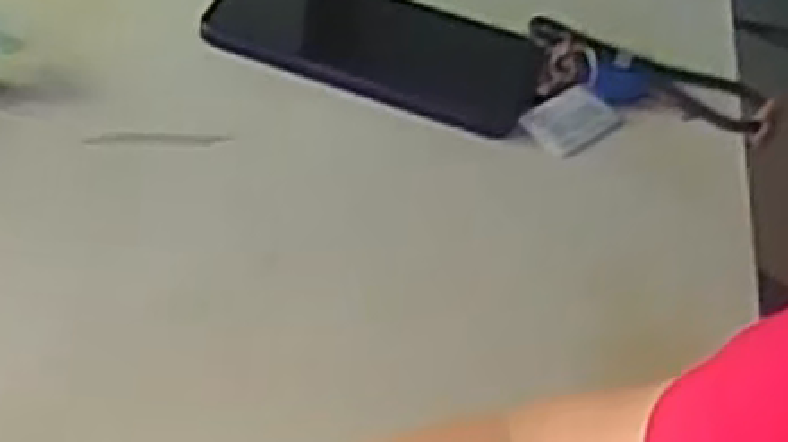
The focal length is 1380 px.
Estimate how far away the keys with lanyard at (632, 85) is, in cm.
68.4
